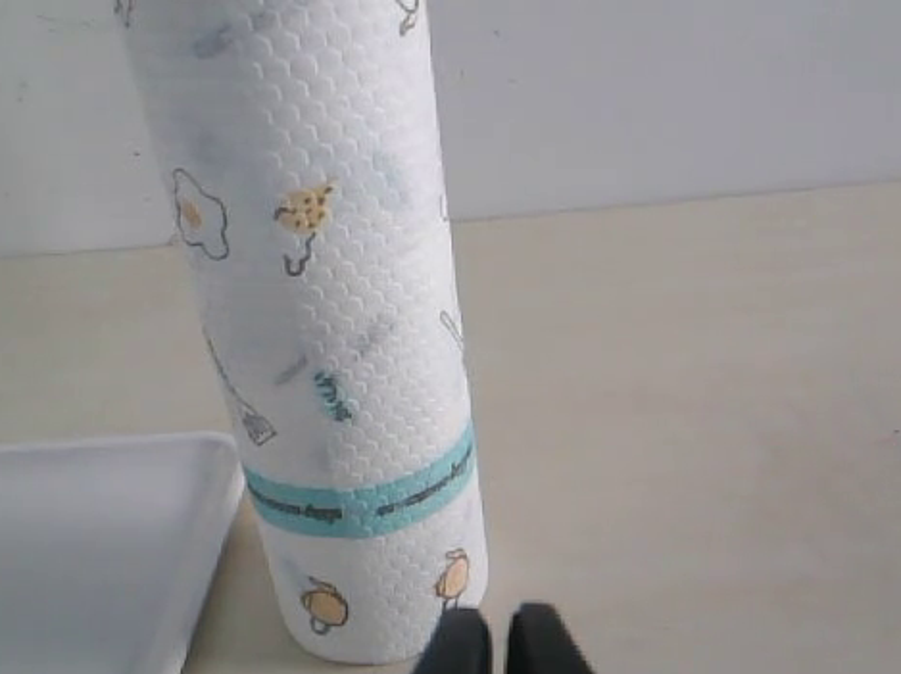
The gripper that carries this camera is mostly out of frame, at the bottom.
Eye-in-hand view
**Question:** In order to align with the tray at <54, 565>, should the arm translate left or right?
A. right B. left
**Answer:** B. left

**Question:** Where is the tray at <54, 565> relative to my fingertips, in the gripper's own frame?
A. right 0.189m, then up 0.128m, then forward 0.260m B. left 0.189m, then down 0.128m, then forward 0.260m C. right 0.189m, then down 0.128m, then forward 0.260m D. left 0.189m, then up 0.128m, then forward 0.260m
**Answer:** B. left 0.189m, then down 0.128m, then forward 0.260m

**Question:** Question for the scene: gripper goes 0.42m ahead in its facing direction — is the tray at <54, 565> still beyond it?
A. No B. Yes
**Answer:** A. No

